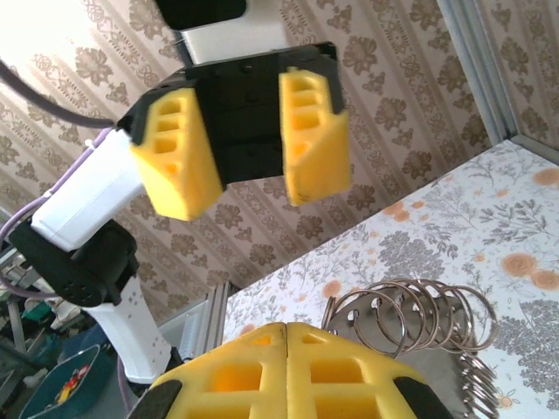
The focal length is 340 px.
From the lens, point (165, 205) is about 13.6 centimeters away.
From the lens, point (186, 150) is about 13.5 centimeters away.
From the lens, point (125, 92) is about 66.2 centimeters away.
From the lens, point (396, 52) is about 64.4 centimeters away.
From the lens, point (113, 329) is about 46.9 centimeters away.
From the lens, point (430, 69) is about 66.1 centimeters away.
